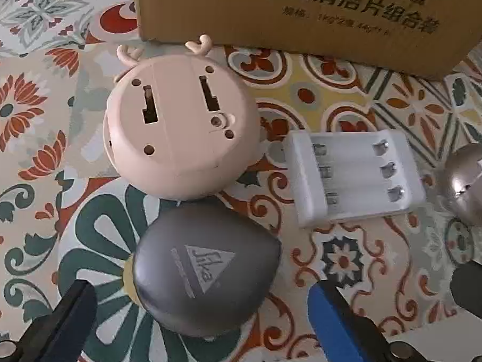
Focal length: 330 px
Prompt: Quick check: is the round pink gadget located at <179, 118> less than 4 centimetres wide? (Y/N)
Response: N

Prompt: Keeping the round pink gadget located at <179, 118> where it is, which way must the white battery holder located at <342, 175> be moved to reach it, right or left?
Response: left

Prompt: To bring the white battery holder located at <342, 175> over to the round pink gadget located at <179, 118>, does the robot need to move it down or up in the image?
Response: up

